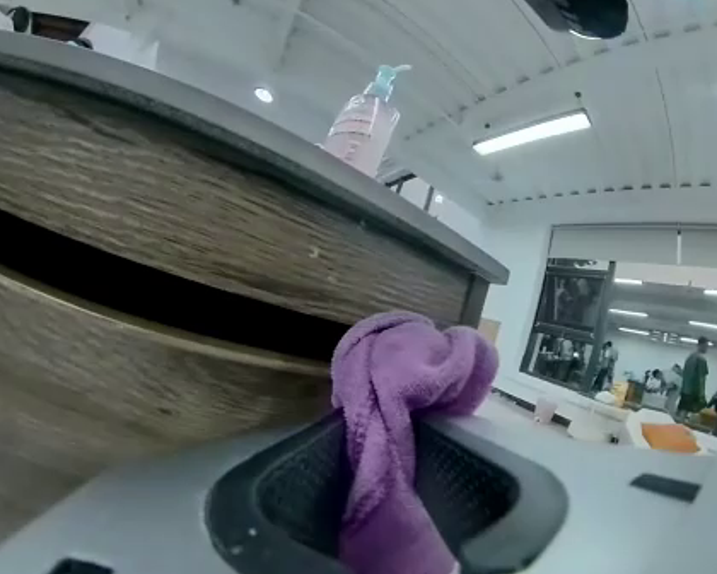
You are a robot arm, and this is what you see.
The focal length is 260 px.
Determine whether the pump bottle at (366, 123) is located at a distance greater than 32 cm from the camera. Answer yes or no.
no

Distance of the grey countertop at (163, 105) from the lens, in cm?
6.7 cm

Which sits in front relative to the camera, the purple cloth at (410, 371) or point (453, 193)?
the purple cloth at (410, 371)

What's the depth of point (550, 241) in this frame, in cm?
315.4 cm

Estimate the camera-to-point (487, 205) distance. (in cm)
399.5 cm

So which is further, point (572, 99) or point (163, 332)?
point (572, 99)

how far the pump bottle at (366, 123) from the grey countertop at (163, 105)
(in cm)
18.0 cm

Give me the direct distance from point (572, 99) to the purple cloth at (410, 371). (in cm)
279.3 cm

